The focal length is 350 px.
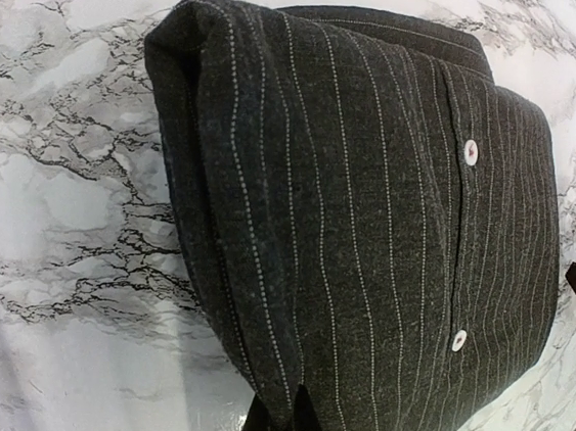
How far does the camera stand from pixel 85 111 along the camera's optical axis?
0.430 feet

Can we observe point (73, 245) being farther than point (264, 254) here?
Yes

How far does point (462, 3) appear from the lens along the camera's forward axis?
7.63 inches

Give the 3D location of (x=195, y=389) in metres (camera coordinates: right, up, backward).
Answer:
(-0.046, -0.088, -0.154)

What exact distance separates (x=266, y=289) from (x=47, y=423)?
163 millimetres

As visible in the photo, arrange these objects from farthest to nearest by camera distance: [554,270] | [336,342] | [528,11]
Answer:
[528,11] → [554,270] → [336,342]

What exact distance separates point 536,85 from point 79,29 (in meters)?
0.321

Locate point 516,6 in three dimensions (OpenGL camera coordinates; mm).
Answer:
(197, 180, -215)

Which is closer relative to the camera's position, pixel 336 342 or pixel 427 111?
pixel 336 342

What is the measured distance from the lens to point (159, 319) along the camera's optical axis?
0.483ft

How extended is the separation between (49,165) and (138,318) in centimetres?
8.1

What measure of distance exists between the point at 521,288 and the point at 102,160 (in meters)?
0.242

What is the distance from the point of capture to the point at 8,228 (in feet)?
0.401

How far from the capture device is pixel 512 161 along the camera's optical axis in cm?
16.3

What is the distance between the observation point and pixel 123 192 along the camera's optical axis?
0.139 m

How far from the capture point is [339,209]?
110 mm

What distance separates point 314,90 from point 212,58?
41mm

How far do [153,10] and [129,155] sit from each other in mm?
72

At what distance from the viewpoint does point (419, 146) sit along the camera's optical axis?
125mm

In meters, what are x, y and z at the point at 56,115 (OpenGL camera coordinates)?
(-0.103, 0.045, -0.127)

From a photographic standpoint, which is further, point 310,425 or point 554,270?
point 554,270

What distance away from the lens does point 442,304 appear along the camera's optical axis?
133 mm

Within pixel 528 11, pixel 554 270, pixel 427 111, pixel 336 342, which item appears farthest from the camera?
pixel 528 11
